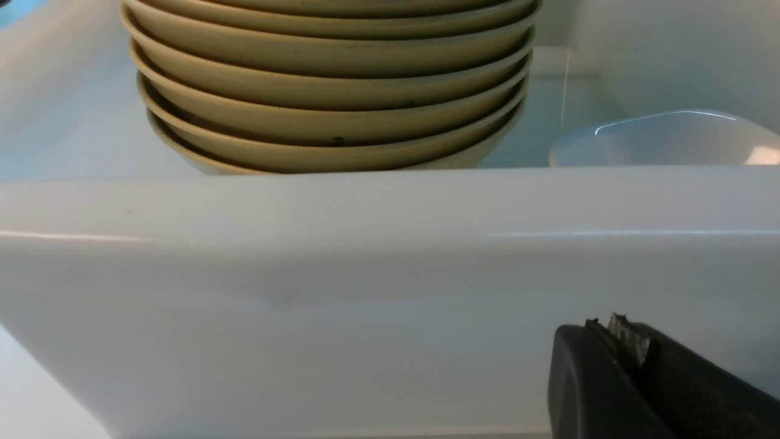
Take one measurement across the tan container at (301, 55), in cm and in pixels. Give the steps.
True size ~ 15.9 cm
Opposite edges: (157, 38), (518, 41)
Size in the image = sqrt((518 - 157)**2 + (41 - 38)**2) = 361 px
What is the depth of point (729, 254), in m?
0.126
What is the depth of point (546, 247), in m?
0.126
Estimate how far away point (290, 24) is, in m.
0.208
